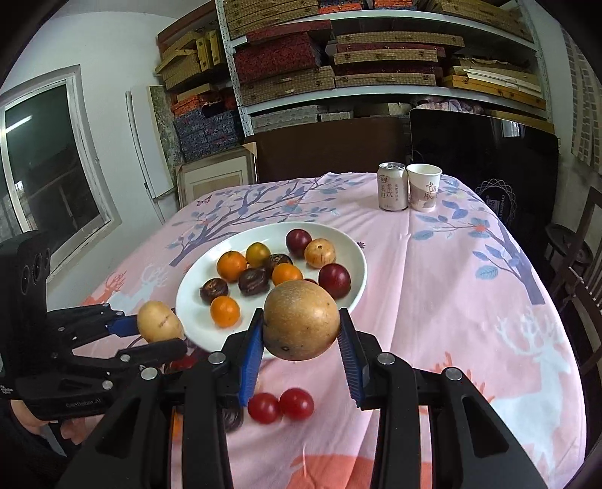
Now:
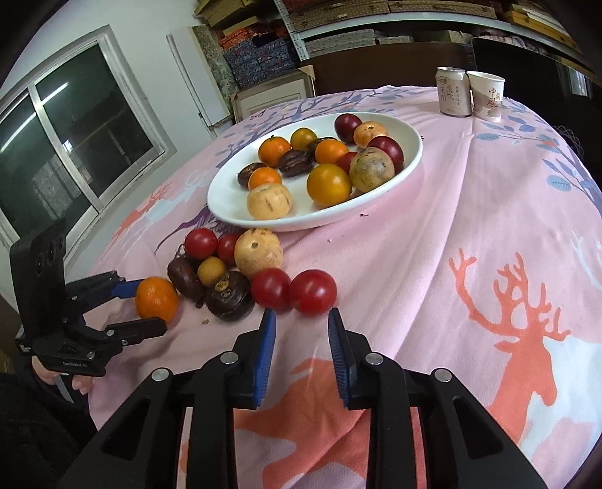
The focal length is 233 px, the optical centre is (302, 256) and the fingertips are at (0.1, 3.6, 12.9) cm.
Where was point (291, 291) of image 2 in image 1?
[280, 407]
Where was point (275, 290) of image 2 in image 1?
[268, 409]
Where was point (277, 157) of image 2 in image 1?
[235, 272]
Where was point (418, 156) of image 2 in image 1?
[364, 280]
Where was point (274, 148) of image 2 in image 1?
[232, 264]
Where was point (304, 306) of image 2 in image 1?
[292, 414]
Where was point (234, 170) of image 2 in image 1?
[195, 281]
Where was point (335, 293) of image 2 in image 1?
[313, 404]
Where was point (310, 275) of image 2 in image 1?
[293, 392]
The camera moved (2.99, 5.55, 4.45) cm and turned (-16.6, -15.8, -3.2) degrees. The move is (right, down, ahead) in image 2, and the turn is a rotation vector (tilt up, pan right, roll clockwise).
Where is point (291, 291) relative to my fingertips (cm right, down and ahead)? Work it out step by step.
In image 1: (280, 407)
Lens distortion: too large to triangulate
Estimated depth ≈ 14.4 cm
Right of the camera = (x − centre x) × depth ÷ focal length = (291 − 302) × 14.4 ÷ 233 = -0.7 cm
Down from the camera = (y − centre y) × depth ÷ focal length = (291 − 256) × 14.4 ÷ 233 = 2.2 cm
From the fingertips = (right, down, depth) − fingertips = (-0.7, 2.2, 14.4) − (0.1, 3.6, 12.9) = (-0.8, -1.4, 1.5) cm
Would closing now pinch that exact spot? no
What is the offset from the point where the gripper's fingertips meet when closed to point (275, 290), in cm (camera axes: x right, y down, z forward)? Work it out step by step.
In image 1: (268, 409)
Lens distortion: too large to triangulate
Estimated depth ≈ 15.0 cm
Right of the camera = (x − centre x) × depth ÷ focal length = (275 − 302) × 15.0 ÷ 233 = -1.7 cm
Down from the camera = (y − centre y) × depth ÷ focal length = (290 − 256) × 15.0 ÷ 233 = 2.2 cm
From the fingertips = (right, down, depth) − fingertips = (-1.7, 2.2, 15.0) − (0.1, 3.6, 12.9) = (-1.8, -1.4, 2.1) cm
Would closing now pinch that exact spot? no
